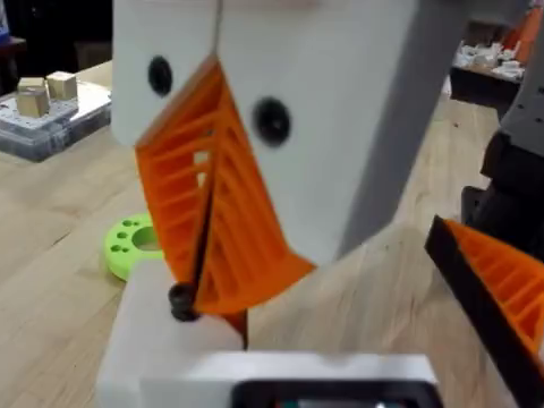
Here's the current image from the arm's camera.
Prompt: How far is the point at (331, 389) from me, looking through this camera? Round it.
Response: 0.09 metres

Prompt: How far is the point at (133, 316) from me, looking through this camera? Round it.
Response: 0.11 metres

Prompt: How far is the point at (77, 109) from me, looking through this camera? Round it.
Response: 0.57 metres

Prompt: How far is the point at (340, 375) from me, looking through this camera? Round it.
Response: 0.08 metres

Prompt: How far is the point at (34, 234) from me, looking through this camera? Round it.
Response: 0.40 metres

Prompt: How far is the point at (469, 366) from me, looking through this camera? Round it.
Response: 0.35 metres

